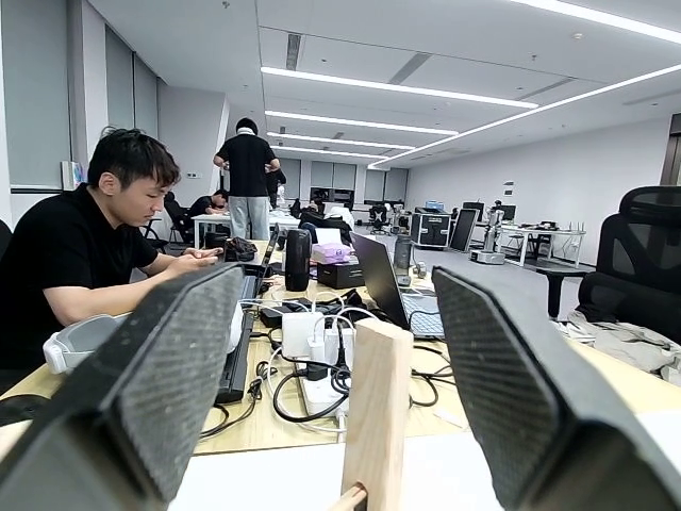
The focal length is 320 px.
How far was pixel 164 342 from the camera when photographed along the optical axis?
62mm

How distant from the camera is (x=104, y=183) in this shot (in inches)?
34.17

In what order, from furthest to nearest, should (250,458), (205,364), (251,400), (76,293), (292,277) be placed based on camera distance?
1. (292,277)
2. (76,293)
3. (251,400)
4. (250,458)
5. (205,364)

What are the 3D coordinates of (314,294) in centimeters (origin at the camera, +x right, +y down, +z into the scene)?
(-8.4, 10.8, 110.7)

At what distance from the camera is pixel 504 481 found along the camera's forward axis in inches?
2.41

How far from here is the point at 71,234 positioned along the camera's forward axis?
0.825m

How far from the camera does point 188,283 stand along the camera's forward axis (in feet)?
0.239

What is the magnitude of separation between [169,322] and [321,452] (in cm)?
43.9

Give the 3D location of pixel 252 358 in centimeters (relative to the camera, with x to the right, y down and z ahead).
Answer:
(-17.8, 19.7, 66.7)

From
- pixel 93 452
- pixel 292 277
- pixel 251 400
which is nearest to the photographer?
pixel 93 452

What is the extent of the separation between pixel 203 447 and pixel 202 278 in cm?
45.0

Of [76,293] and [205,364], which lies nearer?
[205,364]

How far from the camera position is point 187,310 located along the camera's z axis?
0.069 metres

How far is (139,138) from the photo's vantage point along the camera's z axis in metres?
0.879

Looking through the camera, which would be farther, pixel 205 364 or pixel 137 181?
pixel 137 181

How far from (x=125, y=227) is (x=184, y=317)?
1105mm

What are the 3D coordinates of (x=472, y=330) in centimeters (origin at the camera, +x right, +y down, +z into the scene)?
(3.0, 1.5, 7.2)

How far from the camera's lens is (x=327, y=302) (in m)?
1.040

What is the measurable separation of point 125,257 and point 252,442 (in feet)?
2.647

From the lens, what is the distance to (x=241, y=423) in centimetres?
48.1

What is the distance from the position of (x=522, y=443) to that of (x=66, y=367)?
0.657 m

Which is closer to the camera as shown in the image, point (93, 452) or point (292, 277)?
point (93, 452)

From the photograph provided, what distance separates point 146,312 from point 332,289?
113.0 cm
